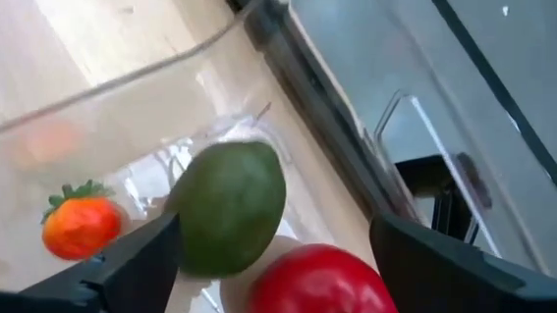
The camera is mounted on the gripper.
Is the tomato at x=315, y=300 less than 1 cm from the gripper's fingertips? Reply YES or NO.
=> NO
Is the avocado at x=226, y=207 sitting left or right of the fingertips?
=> left
